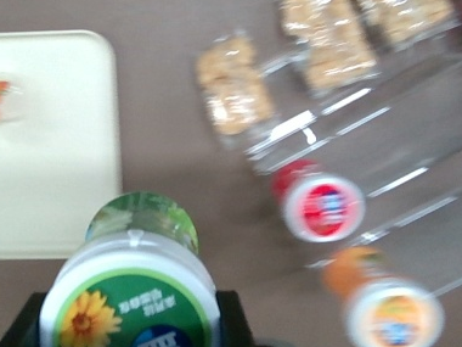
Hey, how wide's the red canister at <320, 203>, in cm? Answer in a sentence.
The physical width of the red canister at <320, 203> comes out to 5.8 centimetres.
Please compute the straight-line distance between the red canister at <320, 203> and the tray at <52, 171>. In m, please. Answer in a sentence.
The real-world distance between the red canister at <320, 203> and the tray at <52, 171> is approximately 0.317 metres.
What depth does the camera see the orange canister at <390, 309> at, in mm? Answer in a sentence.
In camera coordinates, the orange canister at <390, 309> has a depth of 324 millimetres.
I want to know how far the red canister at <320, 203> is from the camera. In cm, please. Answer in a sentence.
The distance from the camera to the red canister at <320, 203> is 37.8 centimetres.
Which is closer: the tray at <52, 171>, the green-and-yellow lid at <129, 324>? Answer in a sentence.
For the tray at <52, 171> versus the green-and-yellow lid at <129, 324>, closer to the camera is the green-and-yellow lid.
